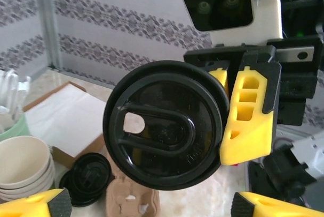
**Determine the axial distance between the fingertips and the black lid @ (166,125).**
0.051 m

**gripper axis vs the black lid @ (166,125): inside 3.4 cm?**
yes

